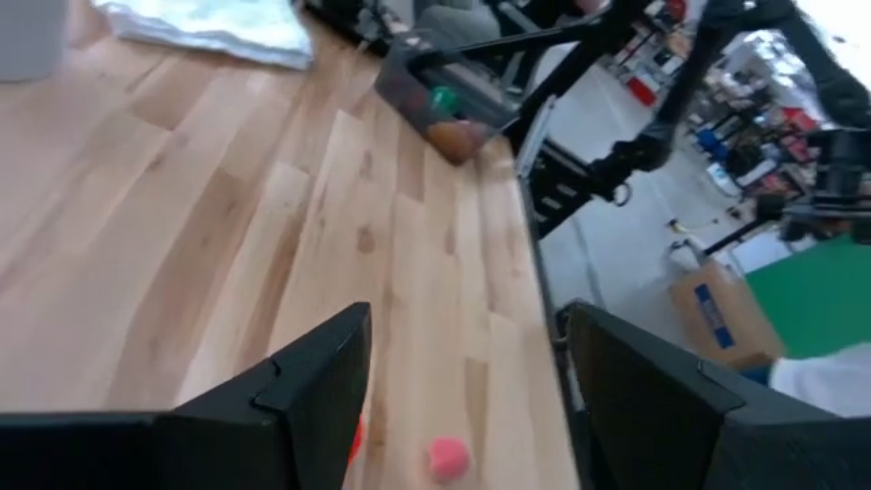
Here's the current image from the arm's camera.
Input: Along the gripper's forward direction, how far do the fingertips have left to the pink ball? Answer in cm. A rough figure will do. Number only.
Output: 18
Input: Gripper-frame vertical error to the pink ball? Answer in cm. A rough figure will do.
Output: down by 22
